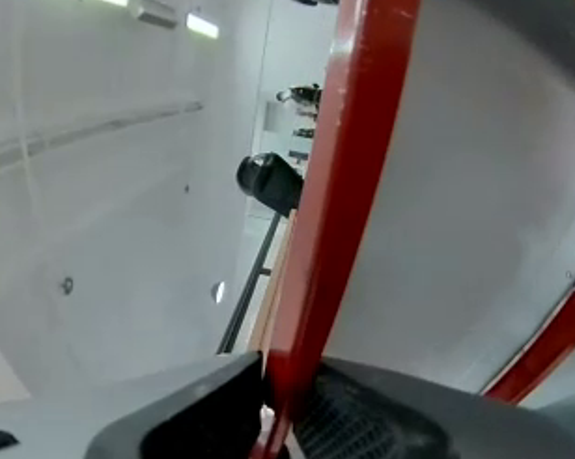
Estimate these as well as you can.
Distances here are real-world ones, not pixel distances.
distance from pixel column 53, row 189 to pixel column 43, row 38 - 1.56 m
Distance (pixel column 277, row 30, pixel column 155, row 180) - 3.68 m
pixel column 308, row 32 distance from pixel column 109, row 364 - 6.85 m
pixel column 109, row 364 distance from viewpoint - 3.86 m
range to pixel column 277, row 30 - 4.79 m
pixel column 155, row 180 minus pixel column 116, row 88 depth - 1.28 m
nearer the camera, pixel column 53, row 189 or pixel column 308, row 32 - pixel column 53, row 189
